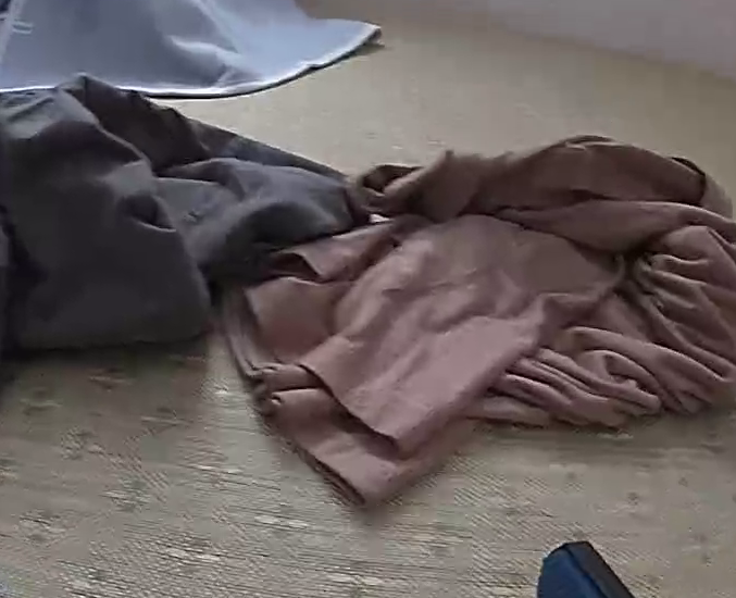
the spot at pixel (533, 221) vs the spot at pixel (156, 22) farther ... The spot at pixel (156, 22).
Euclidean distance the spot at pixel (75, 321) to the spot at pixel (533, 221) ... 27.2 centimetres.
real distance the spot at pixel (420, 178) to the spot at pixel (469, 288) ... 8.2 centimetres.
